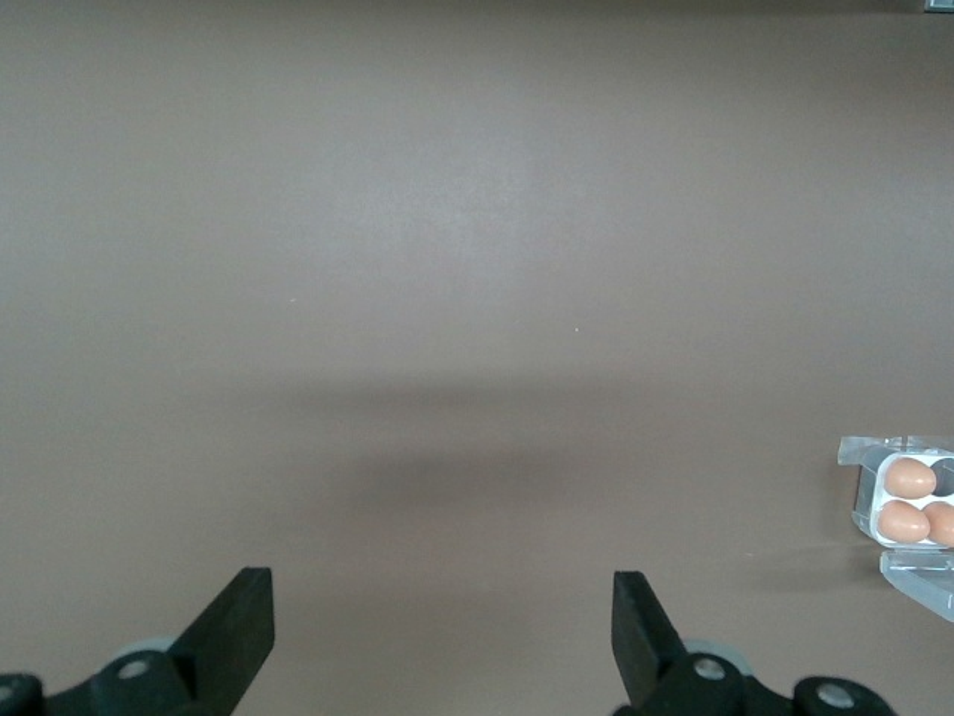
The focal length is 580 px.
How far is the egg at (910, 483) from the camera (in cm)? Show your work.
Actual size ≈ 4.0 cm
Endpoints: (910, 458), (910, 498)
Apparent size = 498 - 458 = 40 px
Depth = focal length × actual size / apparent size = 580 × 4.0 / 40 = 58.0 cm
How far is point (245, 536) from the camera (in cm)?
57.9
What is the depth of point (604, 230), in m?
0.56
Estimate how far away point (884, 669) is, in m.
0.64
